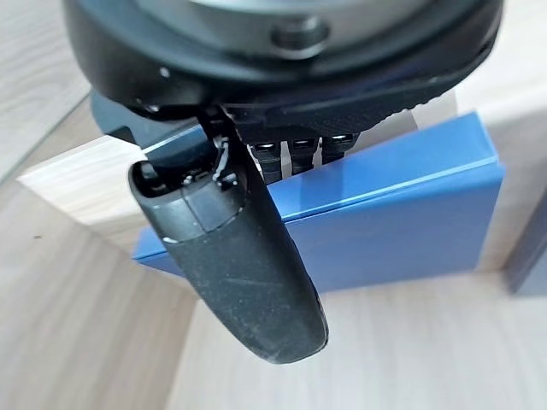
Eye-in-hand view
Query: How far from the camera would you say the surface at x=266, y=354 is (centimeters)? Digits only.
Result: 8.7
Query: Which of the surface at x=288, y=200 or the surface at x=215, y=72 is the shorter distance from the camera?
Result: surface at x=215, y=72
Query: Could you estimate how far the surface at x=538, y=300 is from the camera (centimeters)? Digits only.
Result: 29.1
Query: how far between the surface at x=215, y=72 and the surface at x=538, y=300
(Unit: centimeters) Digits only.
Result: 41.7
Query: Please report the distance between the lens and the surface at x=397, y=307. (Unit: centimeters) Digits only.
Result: 34.3
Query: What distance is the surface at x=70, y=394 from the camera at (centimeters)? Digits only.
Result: 27.0
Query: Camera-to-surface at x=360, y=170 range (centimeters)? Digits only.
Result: 13.0
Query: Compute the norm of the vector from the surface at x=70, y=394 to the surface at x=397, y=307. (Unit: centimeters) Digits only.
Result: 39.2
